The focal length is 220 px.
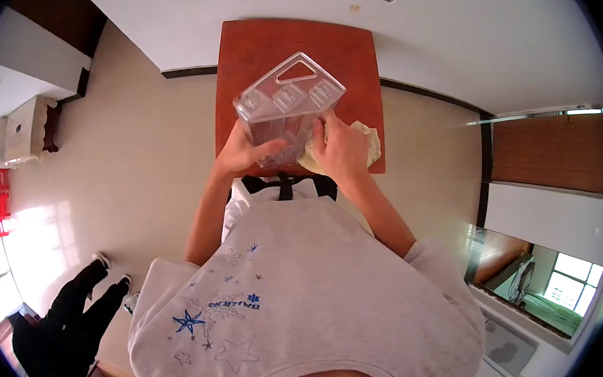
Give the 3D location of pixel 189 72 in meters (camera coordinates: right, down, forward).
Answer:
(-0.766, -0.796, 1.217)

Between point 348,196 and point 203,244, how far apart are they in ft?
0.930

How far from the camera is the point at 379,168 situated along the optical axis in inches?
35.57

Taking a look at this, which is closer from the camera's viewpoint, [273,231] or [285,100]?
[285,100]

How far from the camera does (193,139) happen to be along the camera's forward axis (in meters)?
1.937

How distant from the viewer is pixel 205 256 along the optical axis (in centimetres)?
38.6

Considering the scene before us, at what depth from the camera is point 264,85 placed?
248 mm

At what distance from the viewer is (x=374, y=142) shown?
0.427 metres

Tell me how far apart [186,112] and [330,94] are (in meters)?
1.906

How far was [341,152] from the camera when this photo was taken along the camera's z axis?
13.63 inches

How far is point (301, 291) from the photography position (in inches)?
9.94

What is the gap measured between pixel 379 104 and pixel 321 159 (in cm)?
67.3

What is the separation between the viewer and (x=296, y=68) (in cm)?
25.5

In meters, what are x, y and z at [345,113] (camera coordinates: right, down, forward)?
(0.180, -0.301, 0.833)

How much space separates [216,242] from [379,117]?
795 millimetres

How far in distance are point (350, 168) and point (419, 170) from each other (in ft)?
5.954

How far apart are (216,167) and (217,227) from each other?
11.9 cm

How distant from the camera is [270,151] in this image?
1.082ft

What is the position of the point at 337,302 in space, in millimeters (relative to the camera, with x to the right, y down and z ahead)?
(44, 137, 235)
